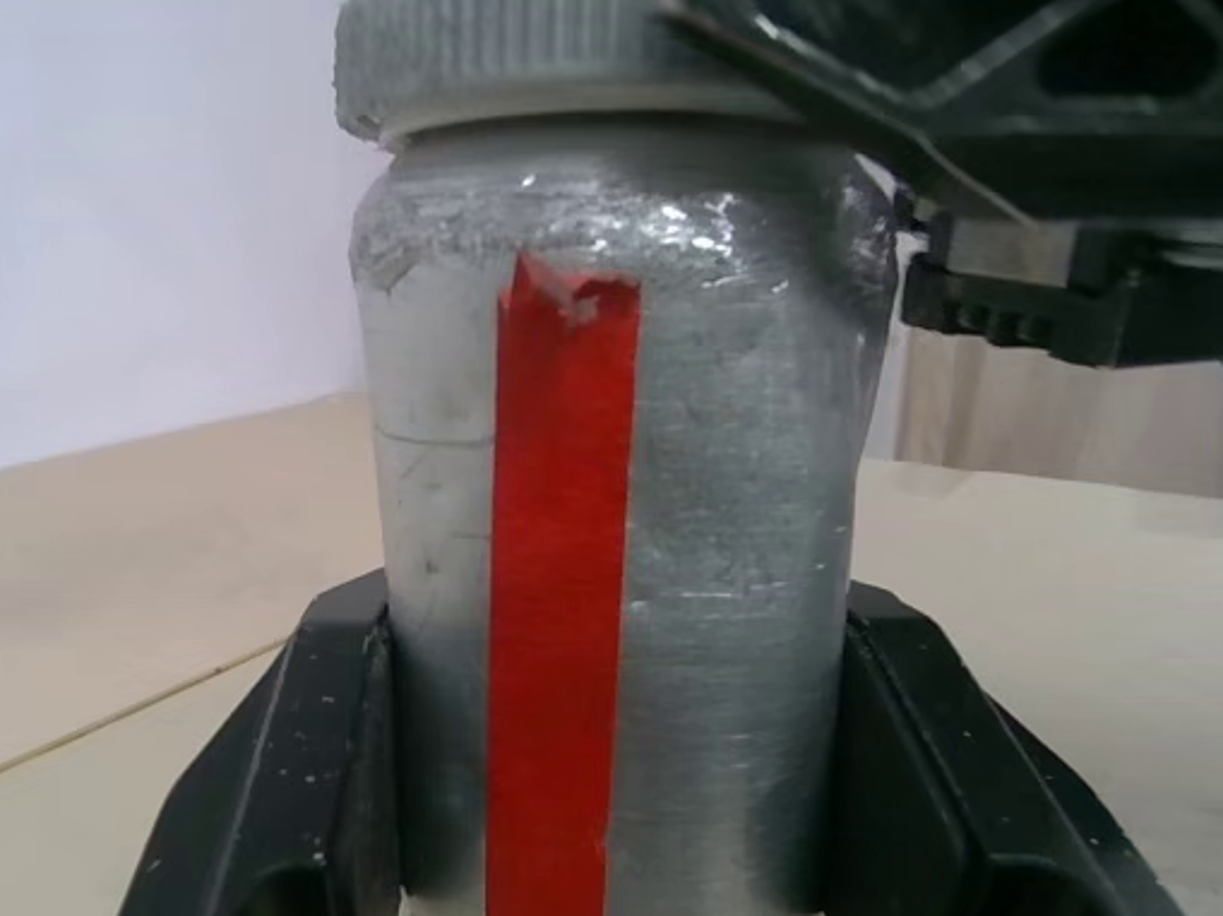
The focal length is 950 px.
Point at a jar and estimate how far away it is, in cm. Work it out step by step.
Pixel: (611, 659)
Opposite edges: (385, 538), (851, 515)
Span in pixels = sqrt((851 - 385)^2 + (538 - 515)^2) = 467 px
Actual span ≈ 3.5 cm
Depth = focal length * actual span / span in pixels = 950 * 3.5 / 467 = 7.1 cm
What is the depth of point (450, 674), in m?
0.074
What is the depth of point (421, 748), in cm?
7.8
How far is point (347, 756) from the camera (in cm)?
6.6
